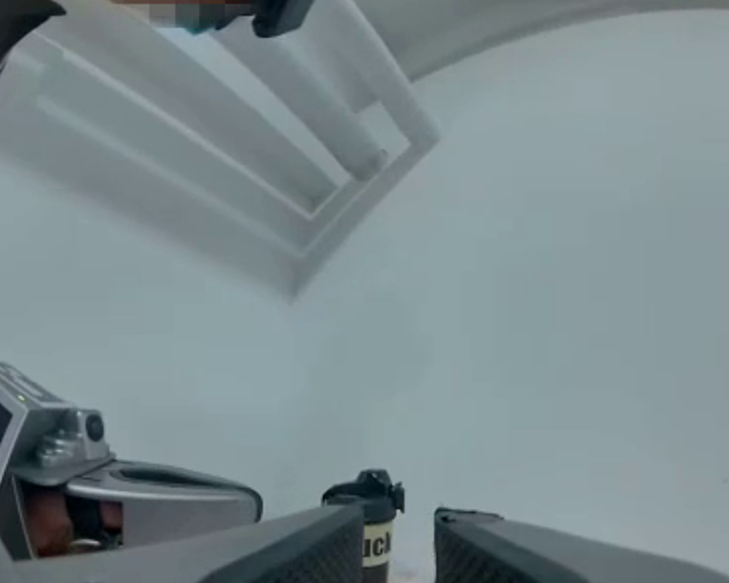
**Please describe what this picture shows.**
From between two dark-tipped gripper fingers, the picture shows a pale wall or surface with a white slatted structure above, a silver-grey device at the lower left, and a dark-lidded container with a cream lettered band at the bottom.

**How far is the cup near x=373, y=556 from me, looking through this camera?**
about 255 mm

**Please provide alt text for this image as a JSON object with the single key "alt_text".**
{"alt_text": "Wide-angle gripper view of a pale room with a white slatted structure overhead, a silver-grey device at the lower left and a dark-lidded container between the gripper fingers."}

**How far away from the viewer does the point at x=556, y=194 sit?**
about 606 mm

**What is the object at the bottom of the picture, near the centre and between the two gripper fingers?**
It is a cup-like or bottle-like container with a black lid and a cream band bearing dark letters.

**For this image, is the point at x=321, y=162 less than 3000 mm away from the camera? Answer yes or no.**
yes

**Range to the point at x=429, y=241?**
about 756 mm

